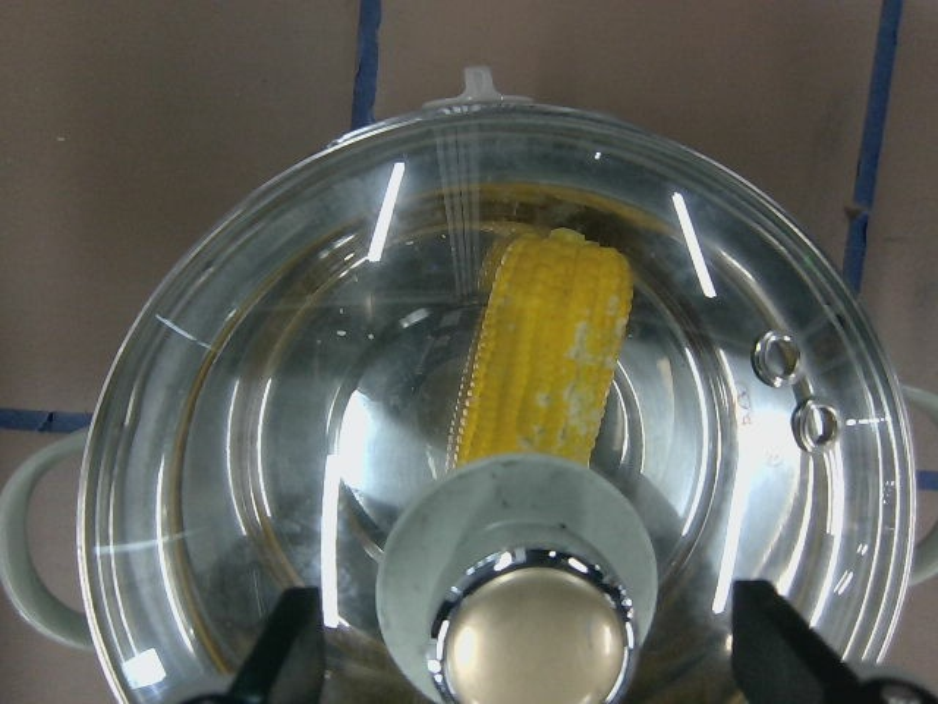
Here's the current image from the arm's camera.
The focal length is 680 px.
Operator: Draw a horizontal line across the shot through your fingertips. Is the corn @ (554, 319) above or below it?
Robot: In the shot, the corn @ (554, 319) is above the fingertips.
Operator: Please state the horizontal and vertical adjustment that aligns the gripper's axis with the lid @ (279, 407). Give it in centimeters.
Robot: Aligning the claw with the lid @ (279, 407) in the gripper frame takes 8.8 centimeters to the left and 2.4 centimeters up.
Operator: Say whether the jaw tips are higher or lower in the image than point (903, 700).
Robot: The jaw tips are higher in the image.
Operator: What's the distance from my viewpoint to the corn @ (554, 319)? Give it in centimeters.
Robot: Depth: 23.1 centimeters.
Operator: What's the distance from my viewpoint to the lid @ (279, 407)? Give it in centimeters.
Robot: Depth: 26.7 centimeters.
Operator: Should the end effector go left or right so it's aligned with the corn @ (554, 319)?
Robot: Right, as far as I can tell.
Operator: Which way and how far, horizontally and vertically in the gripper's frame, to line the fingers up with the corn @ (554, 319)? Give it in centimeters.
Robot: It's 1.6 centimeters to the right and 6.1 centimeters up.
